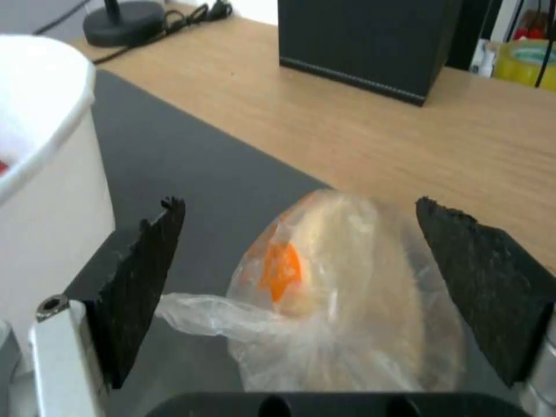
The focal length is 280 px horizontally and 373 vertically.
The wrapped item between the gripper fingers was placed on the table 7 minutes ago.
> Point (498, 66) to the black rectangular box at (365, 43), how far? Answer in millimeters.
about 411 mm
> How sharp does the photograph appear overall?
Somewhat soft and blurry
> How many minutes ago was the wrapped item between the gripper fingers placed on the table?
It was placed on the table 7 minutes ago.
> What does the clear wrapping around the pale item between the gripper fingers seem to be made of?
Thin transparent plastic
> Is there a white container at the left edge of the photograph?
Yes, there is.
